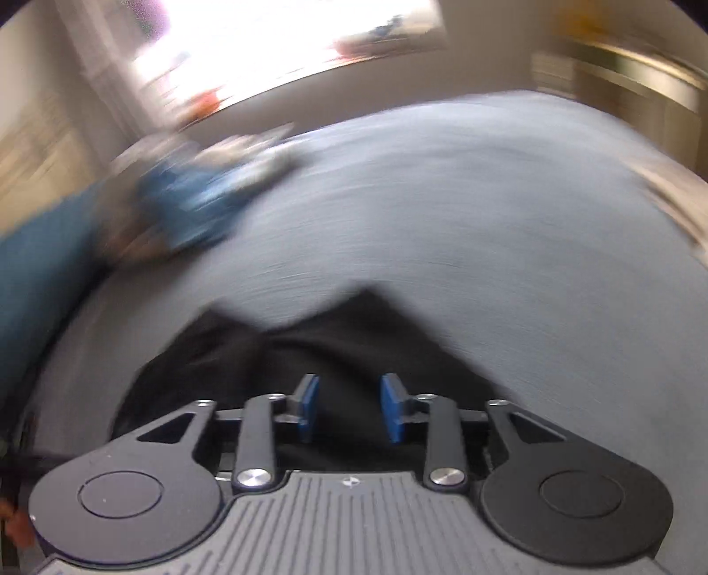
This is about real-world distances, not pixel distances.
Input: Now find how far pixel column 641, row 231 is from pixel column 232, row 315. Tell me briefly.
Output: It comes to 54.2 cm.
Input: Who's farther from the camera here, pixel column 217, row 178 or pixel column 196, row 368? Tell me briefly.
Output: The more distant is pixel column 217, row 178.
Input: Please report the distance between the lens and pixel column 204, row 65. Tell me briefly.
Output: It's 149.0 cm away.
